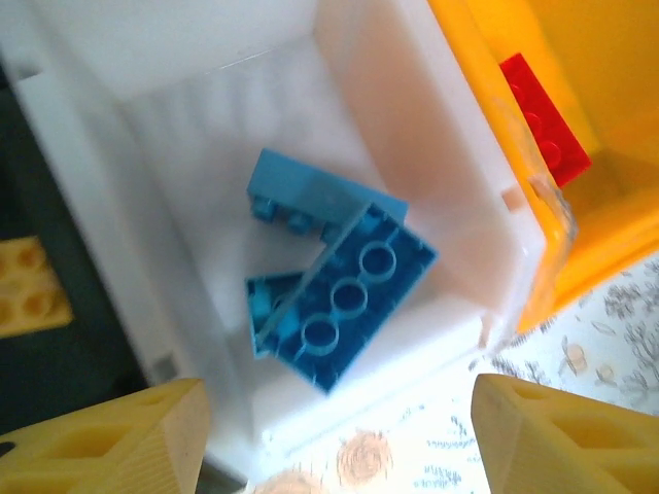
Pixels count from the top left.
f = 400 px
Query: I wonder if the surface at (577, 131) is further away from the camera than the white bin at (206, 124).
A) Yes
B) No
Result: A
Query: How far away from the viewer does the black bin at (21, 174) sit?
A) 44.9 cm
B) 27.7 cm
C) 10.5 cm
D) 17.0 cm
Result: C
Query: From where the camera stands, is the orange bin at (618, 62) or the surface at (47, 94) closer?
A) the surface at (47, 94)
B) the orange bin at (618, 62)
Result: A
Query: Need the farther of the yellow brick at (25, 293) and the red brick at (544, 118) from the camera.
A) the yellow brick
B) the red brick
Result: B
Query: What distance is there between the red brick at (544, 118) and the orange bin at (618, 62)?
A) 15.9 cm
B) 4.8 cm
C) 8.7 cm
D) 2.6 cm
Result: B
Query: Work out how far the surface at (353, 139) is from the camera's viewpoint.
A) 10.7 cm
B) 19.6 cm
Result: B
